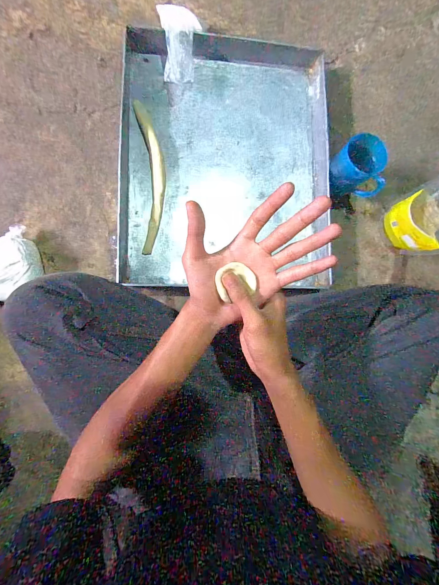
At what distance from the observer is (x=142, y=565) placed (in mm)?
324

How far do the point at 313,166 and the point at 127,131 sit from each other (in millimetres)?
395

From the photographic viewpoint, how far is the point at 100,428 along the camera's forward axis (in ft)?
1.07

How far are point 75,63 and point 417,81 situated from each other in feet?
2.53

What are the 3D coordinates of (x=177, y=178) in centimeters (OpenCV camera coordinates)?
(-8.7, -23.9, 53.4)

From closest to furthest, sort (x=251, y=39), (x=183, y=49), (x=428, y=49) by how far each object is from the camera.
(x=183, y=49), (x=251, y=39), (x=428, y=49)

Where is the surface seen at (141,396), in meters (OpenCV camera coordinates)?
(-0.093, 0.120, 0.325)

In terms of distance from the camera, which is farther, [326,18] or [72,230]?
[326,18]

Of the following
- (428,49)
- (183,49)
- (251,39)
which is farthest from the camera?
(428,49)

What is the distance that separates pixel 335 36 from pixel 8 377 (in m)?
0.99

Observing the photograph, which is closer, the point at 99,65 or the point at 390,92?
the point at 99,65

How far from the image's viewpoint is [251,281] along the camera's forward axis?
0.29m

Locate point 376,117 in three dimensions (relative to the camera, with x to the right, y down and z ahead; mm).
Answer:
(368, -418, 606)

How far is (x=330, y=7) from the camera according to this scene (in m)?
0.57

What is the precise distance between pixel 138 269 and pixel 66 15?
527 mm

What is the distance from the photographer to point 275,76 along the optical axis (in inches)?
21.90

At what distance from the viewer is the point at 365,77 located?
0.59 metres

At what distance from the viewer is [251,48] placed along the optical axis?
0.55m

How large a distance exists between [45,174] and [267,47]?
1.784 ft

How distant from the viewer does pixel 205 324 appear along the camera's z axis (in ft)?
1.04

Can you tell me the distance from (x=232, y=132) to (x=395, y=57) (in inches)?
17.28

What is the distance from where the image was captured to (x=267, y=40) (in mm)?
549
